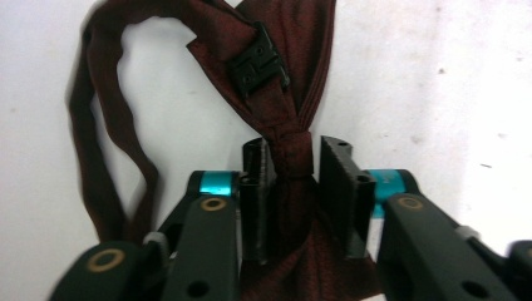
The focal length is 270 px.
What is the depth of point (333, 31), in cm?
10.2
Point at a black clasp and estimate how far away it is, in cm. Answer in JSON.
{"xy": [256, 64], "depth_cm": 9.4}
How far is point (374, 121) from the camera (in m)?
0.116
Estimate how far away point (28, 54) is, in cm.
11.0
